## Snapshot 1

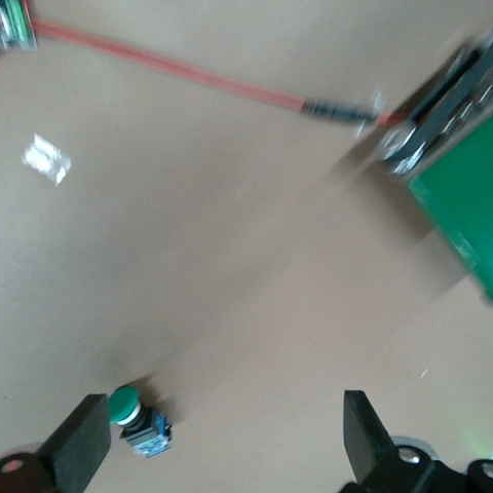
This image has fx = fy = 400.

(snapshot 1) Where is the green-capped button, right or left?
left
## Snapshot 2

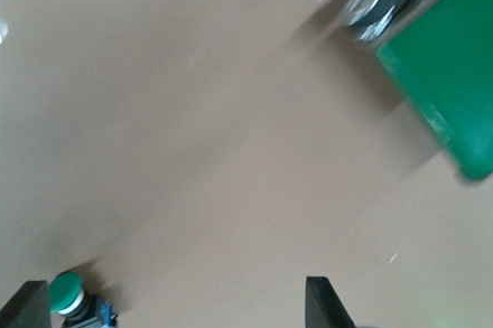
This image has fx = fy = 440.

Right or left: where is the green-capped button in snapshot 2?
left
